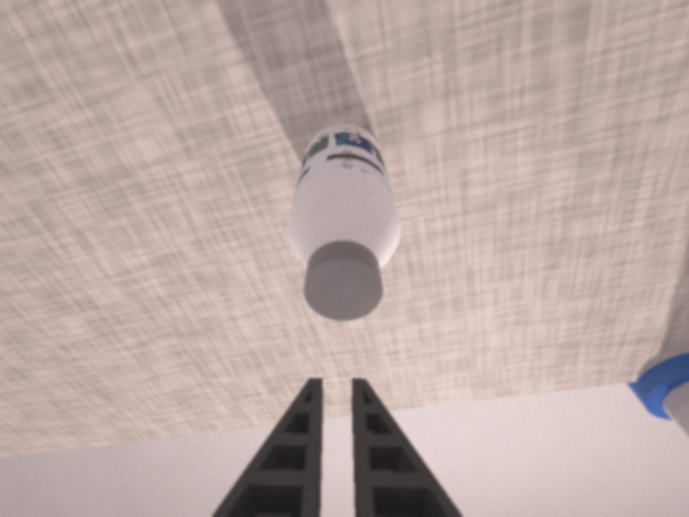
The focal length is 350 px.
Input: Distance from camera to the surface at x=540, y=124: does it exceed 20 centimetres? Return a boolean.
Output: True
Input: Distance from camera to the bottle at x=343, y=223: does it exceed 7 centimetres? Return a boolean.
Output: True
Input: Distance from camera to the surface at x=226, y=421: does it exceed 20 centimetres? Return a boolean.
Output: True
Input: Distance from camera to the surface at x=560, y=285: does it exceed 20 centimetres? Return a boolean.
Output: True
Input: Distance from camera to the surface at x=561, y=464: does it exceed 400 centimetres? Return a boolean.
Output: False
Input: Distance from camera to the surface at x=237, y=343: does it exceed 50 centimetres? Return a boolean.
Output: False
Input: Give me the depth of the surface at x=508, y=36.
Output: ~21.1 centimetres
